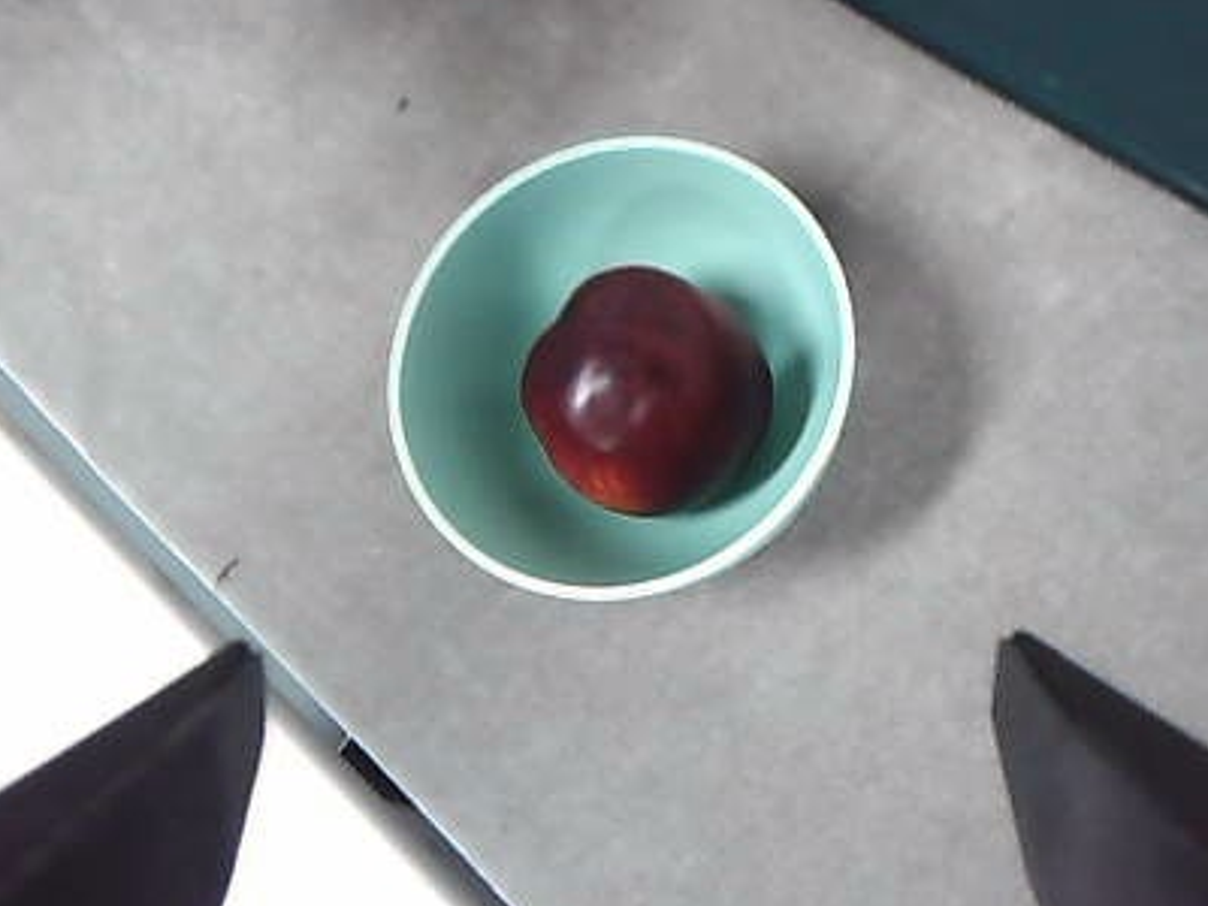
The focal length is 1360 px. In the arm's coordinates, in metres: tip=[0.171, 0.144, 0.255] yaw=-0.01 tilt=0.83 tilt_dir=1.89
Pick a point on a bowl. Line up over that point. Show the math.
Bowl: pixel (451, 454)
Spot straight below the gripper: (942, 846)
Error right in the picture ~ -0.111 m
Error up in the picture ~ 0.093 m
Picture right, in the arm's axes = (cos(yaw), sin(yaw)) = (cos(-0.01), sin(-0.01)) = (1.000, -0.010)
Picture up, in the arm's axes = (-sin(yaw), cos(yaw)) = (0.010, 1.000)
Move = error right * picture right + error up * picture up = -0.111 * (1.000, -0.010) + 0.093 * (0.010, 1.000) = (-0.110, 0.094) m
Target = tip + move = (0.171, 0.144) + (-0.110, 0.094) = (0.061, 0.238) m
Distance to move = sqrt((-0.110)**2 + 0.094**2) = 0.145 m
Lined up before the move (within 0.02 m)? 0.145 >= 0.02, so no
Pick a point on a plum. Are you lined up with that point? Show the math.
Plum: pixel (641, 385)
Spot straight below the gripper: (942, 846)
Error right in the picture ~ -0.055 m
Error up in the picture ~ 0.100 m
Picture right, in the arm's axes = (cos(yaw), sin(yaw)) = (cos(-0.01), sin(-0.01)) = (1.000, -0.010)
Picture up, in the arm's axes = (-sin(yaw), cos(yaw)) = (0.010, 1.000)
Move = error right * picture right + error up * picture up = -0.055 * (1.000, -0.010) + 0.100 * (0.010, 1.000) = (-0.054, 0.101) m
Target = tip + move = (0.171, 0.144) + (-0.054, 0.101) = (0.117, 0.245) m
Distance to move = sqrt((-0.054)**2 + 0.101**2) = 0.115 m
Lined up (within 0.02 m)? 0.115 >= 0.02, so no
